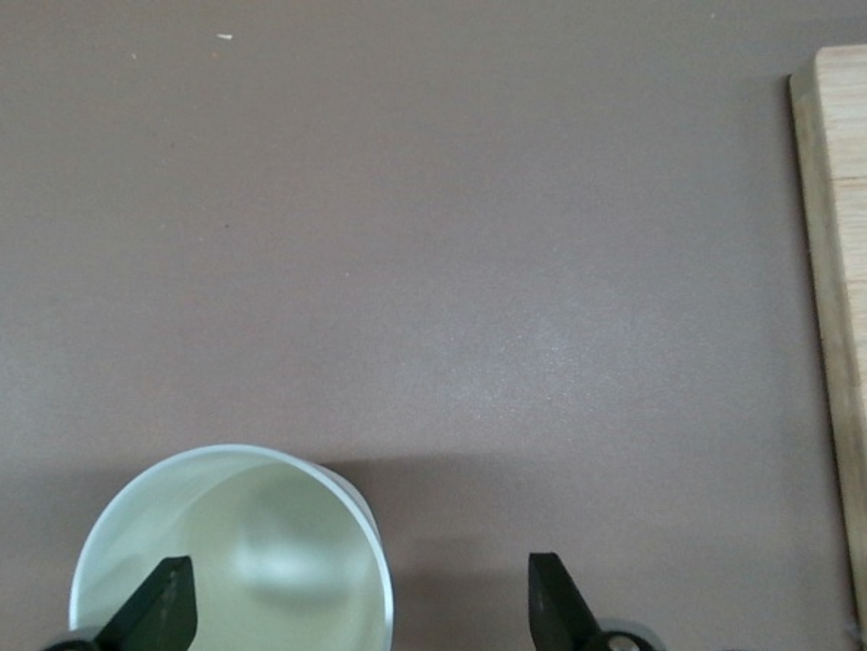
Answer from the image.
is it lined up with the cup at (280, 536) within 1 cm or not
no
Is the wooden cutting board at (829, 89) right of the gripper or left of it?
right
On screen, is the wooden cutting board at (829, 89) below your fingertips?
no
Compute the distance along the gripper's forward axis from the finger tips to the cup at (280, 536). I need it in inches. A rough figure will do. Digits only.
2
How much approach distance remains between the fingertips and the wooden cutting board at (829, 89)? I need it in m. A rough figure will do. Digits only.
0.06
